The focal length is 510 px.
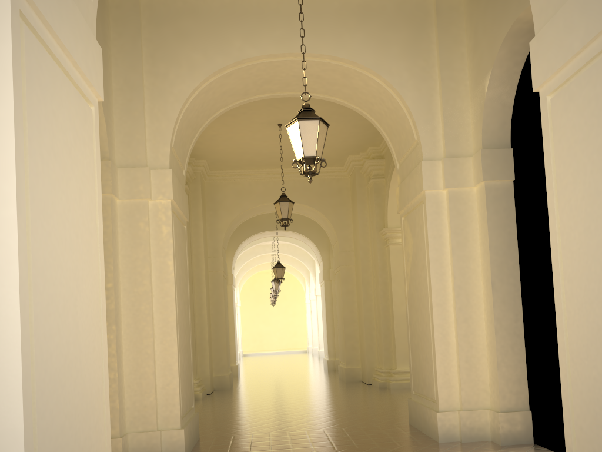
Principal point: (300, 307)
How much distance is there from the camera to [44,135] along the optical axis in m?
3.00

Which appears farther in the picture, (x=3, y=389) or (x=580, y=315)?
(x=580, y=315)

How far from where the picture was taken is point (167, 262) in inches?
280

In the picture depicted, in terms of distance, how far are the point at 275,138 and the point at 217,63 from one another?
601cm

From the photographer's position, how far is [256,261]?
33.1 m

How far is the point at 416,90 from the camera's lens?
7.45 meters

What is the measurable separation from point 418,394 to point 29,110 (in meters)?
6.92

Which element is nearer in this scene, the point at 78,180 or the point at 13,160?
the point at 13,160

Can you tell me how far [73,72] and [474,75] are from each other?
223 inches

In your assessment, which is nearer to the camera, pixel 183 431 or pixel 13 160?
pixel 13 160

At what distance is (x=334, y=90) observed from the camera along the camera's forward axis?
8.40 meters

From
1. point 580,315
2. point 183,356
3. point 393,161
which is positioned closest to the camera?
point 580,315

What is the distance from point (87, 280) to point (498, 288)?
17.6 ft

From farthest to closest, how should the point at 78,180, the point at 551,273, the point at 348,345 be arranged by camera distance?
1. the point at 348,345
2. the point at 551,273
3. the point at 78,180

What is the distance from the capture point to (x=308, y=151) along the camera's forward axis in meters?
5.60

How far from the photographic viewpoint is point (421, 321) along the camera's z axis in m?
7.89

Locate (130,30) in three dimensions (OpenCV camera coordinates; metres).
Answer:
(-2.36, -3.83, 7.11)

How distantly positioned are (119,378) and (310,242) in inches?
581

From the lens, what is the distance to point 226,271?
16.5m

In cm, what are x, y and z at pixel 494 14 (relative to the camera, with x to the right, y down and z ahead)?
(245, -371, 651)

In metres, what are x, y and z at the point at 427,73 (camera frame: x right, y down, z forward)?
(1.83, -3.41, 7.47)

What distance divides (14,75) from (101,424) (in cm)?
232

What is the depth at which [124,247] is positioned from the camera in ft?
22.9
